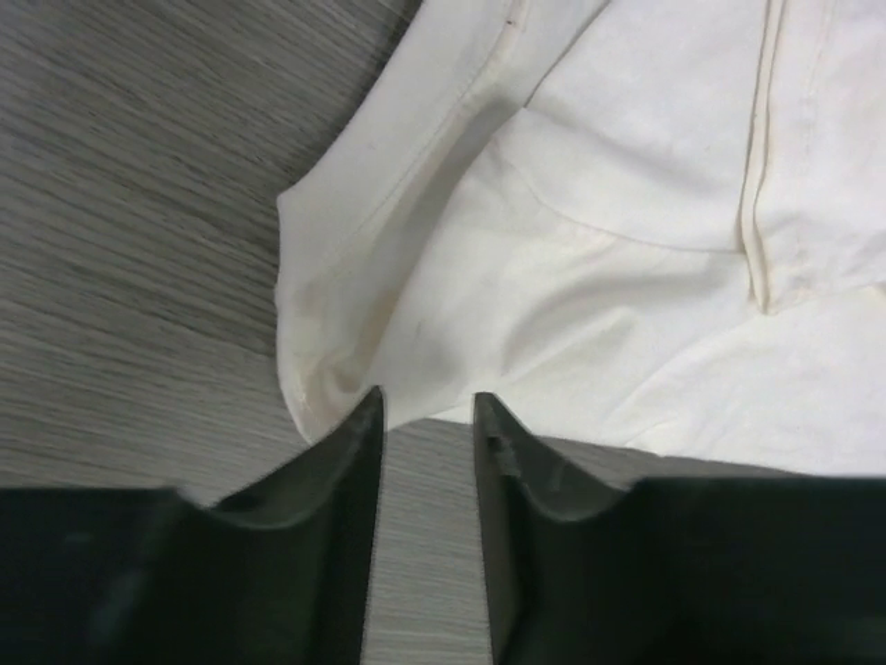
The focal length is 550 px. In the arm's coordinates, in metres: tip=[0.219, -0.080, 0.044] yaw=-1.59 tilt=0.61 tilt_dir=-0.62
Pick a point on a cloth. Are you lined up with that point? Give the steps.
Cloth: at (598, 214)
Spot straight below the gripper: (402, 365)
Gap right in the image ≈ 0.071 m
Gap up in the image ≈ 0.042 m
Image right, in the arm's axes = (cos(yaw), sin(yaw)) = (cos(-1.59), sin(-1.59)) = (-0.019, -1.000)
Image up, in the arm's axes = (-sin(yaw), cos(yaw)) = (1.000, -0.019)
Move = gap right * image right + gap up * image up = 0.071 * (-0.019, -1.000) + 0.042 * (1.000, -0.019) = (0.041, -0.072) m
New position = tip + move = (0.219, -0.080) + (0.041, -0.072) = (0.260, -0.152) m
Distance to move = sqrt(0.041^2 + (-0.072)^2) = 0.083 m
Lined up (within 0.02 m)? 0.083 >= 0.02, so no
